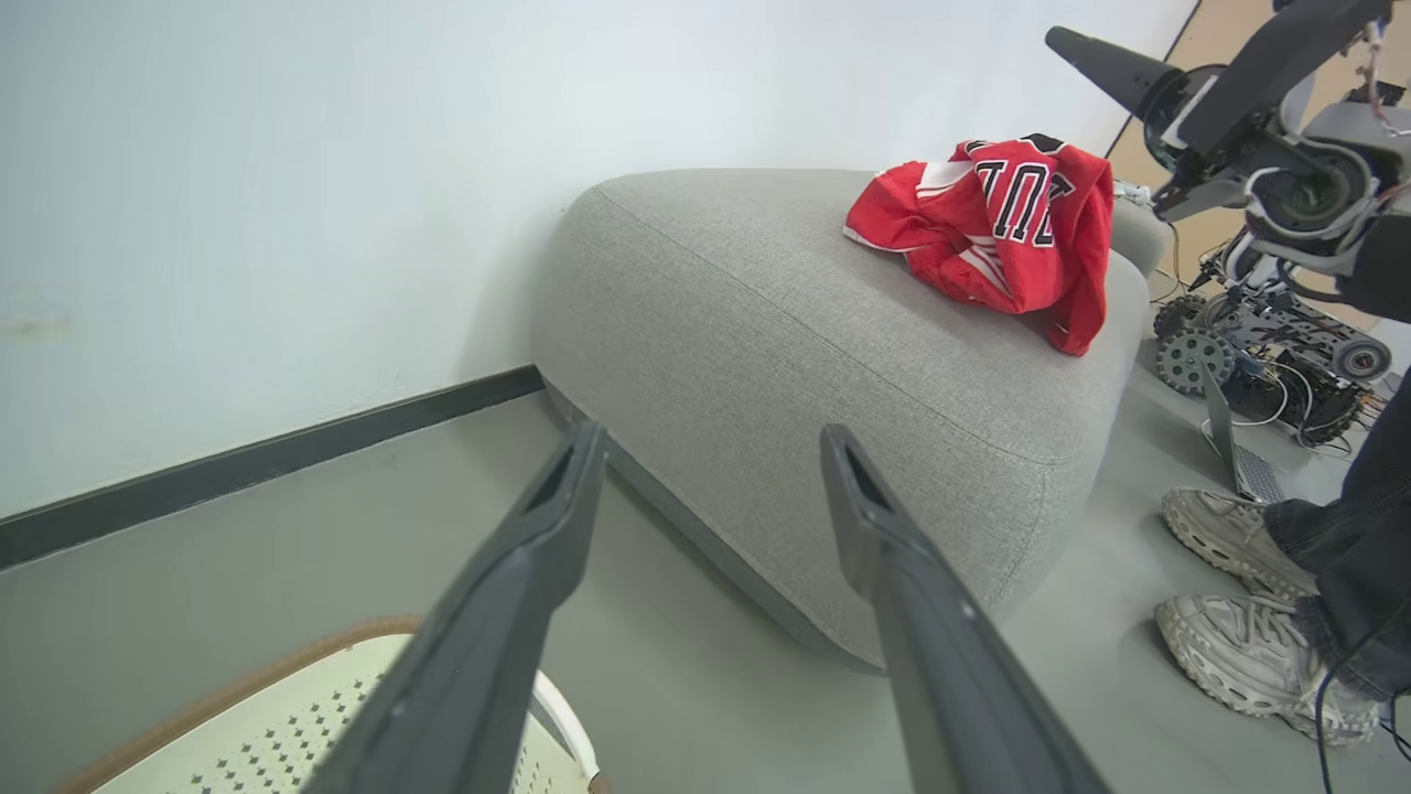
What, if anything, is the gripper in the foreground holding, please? Nothing at all.
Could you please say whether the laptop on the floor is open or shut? The laptop is open.
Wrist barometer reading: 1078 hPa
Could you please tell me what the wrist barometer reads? 1078 hPa
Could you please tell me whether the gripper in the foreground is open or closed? The gripper is open.
